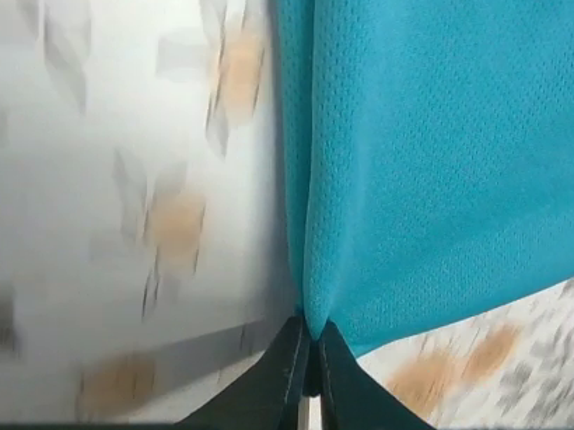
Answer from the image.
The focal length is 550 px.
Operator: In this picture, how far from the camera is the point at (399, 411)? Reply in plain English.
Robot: It's 0.083 m away.
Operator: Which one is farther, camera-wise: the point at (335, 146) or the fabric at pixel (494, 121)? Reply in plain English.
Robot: The fabric at pixel (494, 121) is more distant.
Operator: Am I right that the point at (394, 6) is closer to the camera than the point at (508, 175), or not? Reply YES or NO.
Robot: YES
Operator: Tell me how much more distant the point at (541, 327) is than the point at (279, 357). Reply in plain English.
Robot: My estimate is 0.120 m.
